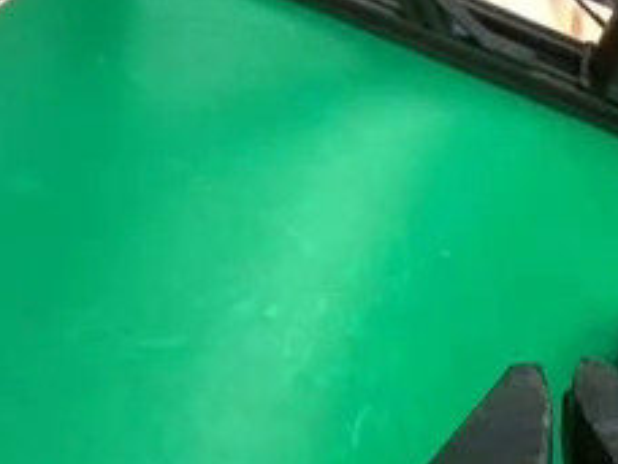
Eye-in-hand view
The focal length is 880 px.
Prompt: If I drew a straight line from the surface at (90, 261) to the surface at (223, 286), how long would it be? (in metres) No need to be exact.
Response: ~0.06 m.

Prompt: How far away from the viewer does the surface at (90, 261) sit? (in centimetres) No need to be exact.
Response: ~41 cm.

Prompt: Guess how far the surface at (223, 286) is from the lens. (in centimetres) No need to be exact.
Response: ~42 cm.

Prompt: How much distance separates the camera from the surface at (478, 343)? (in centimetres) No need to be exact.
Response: ~42 cm.

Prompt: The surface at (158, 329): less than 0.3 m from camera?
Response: No.

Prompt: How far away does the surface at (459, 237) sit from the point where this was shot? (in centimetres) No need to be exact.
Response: ~47 cm.

